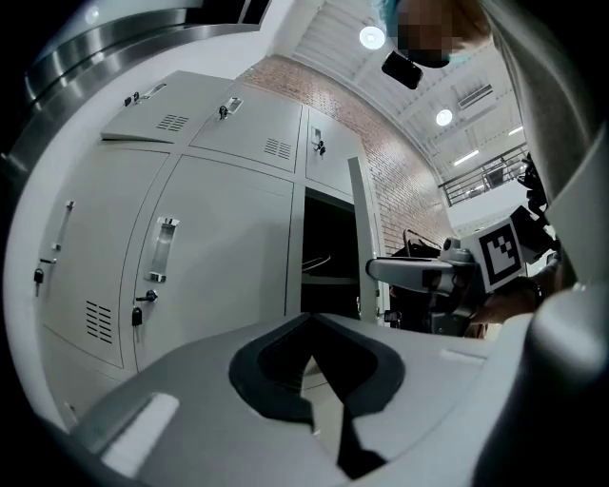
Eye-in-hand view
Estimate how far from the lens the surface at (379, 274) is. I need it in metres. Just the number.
0.168

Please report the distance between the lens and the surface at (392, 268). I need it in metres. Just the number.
0.154

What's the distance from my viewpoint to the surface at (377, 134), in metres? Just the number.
1.961

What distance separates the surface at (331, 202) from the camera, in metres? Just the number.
0.374

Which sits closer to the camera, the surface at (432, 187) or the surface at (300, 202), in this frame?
surface at (300, 202)

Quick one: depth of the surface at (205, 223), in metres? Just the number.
0.215

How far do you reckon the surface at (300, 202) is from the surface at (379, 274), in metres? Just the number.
0.228

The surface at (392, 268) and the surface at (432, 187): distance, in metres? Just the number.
4.275

